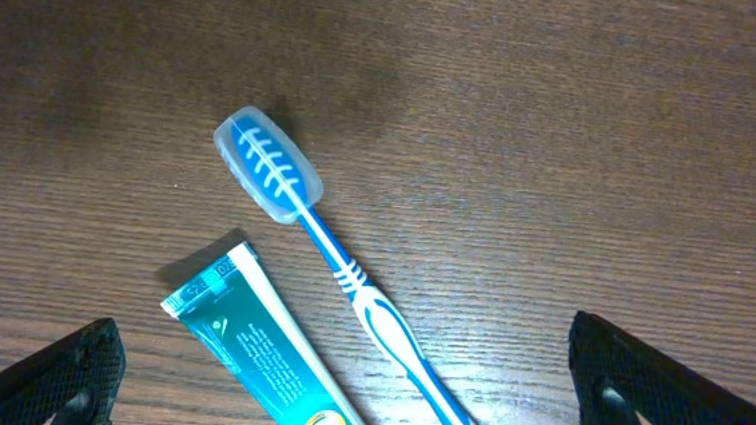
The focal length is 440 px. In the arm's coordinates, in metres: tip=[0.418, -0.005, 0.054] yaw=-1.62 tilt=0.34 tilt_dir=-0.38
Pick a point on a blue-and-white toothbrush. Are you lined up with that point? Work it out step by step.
Blue-and-white toothbrush: at (275, 174)
Going straight down, the gripper lands at: (310, 263)
Gap right in the picture ≈ -0.012 m
Gap up in the picture ≈ 0.033 m
Picture right, in the arm's axes = (cos(yaw), sin(yaw)) = (cos(-1.62), sin(-1.62)) = (-0.049, -0.999)
Picture up, in the arm's axes = (-sin(yaw), cos(yaw)) = (0.999, -0.049)
Move = gap right × picture right + gap up × picture up = -0.012 × (-0.049, -0.999) + 0.033 × (0.999, -0.049) = (0.034, 0.010) m
New position = tip + move = (0.418, -0.005) + (0.034, 0.010) = (0.452, 0.005) m
Length of the move = √(0.034² + 0.010²) = 0.035 m
Lined up (within 0.02 m)? 0.035 ≥ 0.02, so no
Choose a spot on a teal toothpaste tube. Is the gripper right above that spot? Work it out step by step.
Teal toothpaste tube: at (229, 306)
Going straight down, the gripper lands at: (310, 263)
Gap right in the picture ≈ -0.027 m
Gap up in the picture ≈ -0.012 m
Picture right, in the arm's axes = (cos(yaw), sin(yaw)) = (cos(-1.62), sin(-1.62)) = (-0.049, -0.999)
Picture up, in the arm's axes = (-sin(yaw), cos(yaw)) = (0.999, -0.049)
Move = gap right × picture right + gap up × picture up = -0.027 × (-0.049, -0.999) + (-0.012) × (0.999, -0.049) = (-0.011, 0.028) m
New position = tip + move = (0.418, -0.005) + (-0.011, 0.028) = (0.407, 0.023) m
Length of the move = √((-0.011)² + 0.028²) = 0.030 m
Lined up (within 0.02 m)? 0.030 ≥ 0.02, so no
